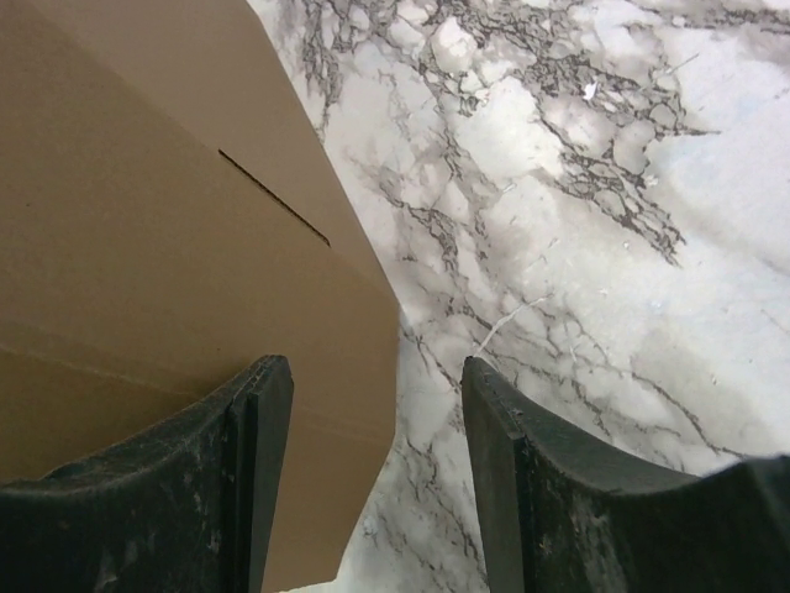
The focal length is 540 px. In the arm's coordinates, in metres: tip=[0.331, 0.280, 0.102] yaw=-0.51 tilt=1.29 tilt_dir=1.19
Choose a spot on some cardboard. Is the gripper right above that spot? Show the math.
Cardboard: pixel (119, 247)
Spot straight below the gripper: (466, 418)
Gap right in the image ≈ -0.026 m
Gap up in the image ≈ 0.011 m
Image right, in the arm's axes = (cos(yaw), sin(yaw)) = (cos(-0.51), sin(-0.51)) = (0.873, -0.488)
Image up, in the arm's axes = (-sin(yaw), cos(yaw)) = (0.488, 0.873)
Move = gap right × image right + gap up × image up = -0.026 × (0.873, -0.488) + 0.011 × (0.488, 0.873) = (-0.017, 0.022) m
Target = tip + move = (0.331, 0.280) + (-0.017, 0.022) = (0.314, 0.302) m
Distance to move = √((-0.017)² + 0.022²) = 0.028 m
Lined up (within 0.02 m)? 0.028 ≥ 0.02, so no
